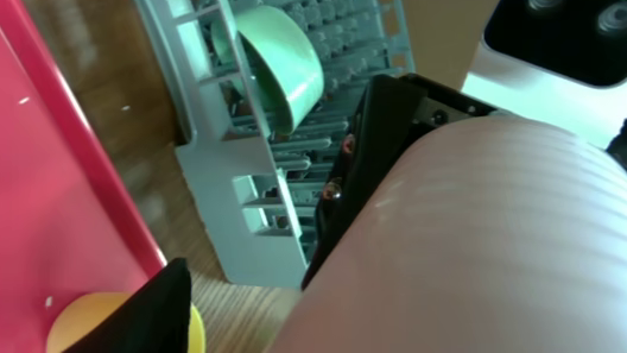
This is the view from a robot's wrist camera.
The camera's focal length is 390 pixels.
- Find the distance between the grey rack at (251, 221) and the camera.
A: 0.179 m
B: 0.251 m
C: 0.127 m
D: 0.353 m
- D
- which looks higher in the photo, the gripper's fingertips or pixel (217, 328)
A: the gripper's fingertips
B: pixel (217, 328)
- A
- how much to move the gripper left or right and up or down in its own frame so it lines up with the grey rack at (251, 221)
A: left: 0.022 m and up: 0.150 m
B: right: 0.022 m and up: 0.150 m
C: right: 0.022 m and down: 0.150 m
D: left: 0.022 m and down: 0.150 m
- D
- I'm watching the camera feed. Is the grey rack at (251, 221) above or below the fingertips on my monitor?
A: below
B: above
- B
